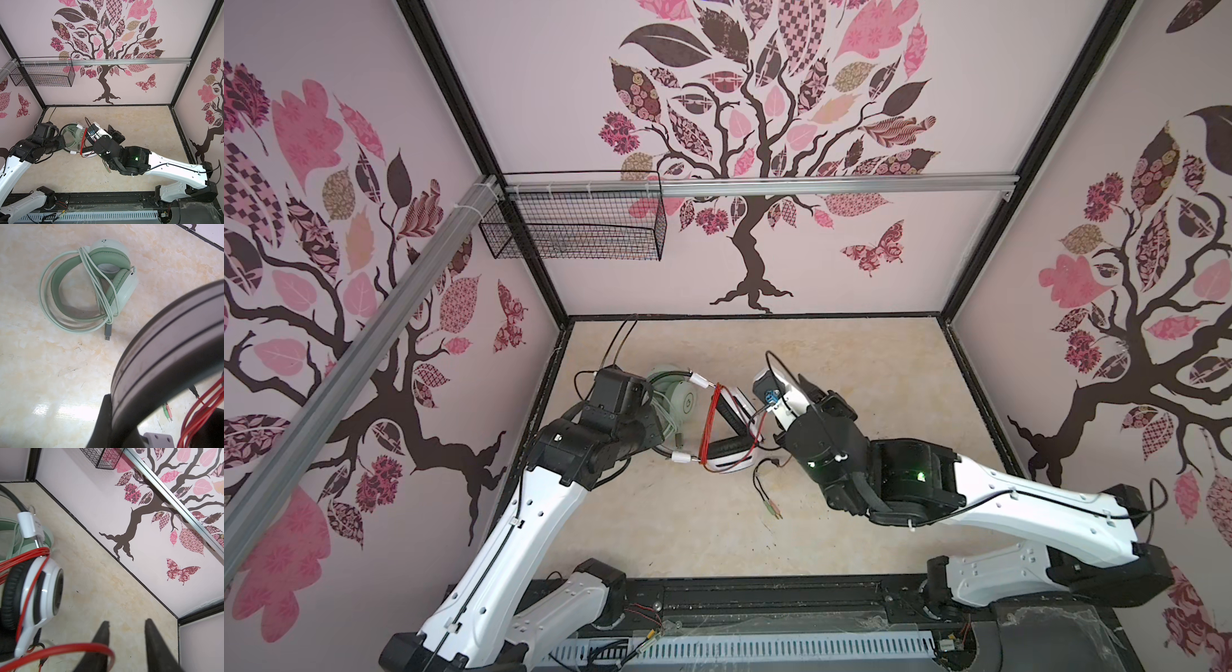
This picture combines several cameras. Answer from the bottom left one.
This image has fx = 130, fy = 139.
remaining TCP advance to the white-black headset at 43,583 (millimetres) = 67
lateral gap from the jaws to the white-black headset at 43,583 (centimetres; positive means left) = 10.4
